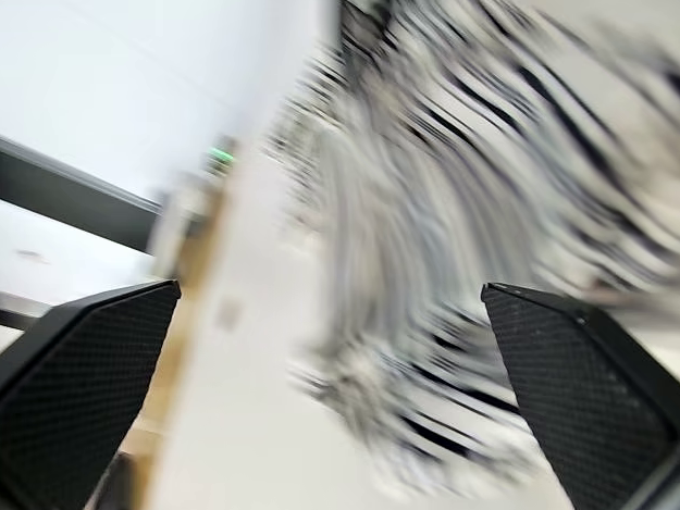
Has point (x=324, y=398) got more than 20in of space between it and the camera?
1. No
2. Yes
1. No
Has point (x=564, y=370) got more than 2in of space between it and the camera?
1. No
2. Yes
2. Yes
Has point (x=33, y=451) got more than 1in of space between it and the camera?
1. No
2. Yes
2. Yes
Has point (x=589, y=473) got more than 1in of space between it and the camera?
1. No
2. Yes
2. Yes
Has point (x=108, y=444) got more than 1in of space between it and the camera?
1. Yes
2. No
1. Yes
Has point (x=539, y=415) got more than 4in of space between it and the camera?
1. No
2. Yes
1. No
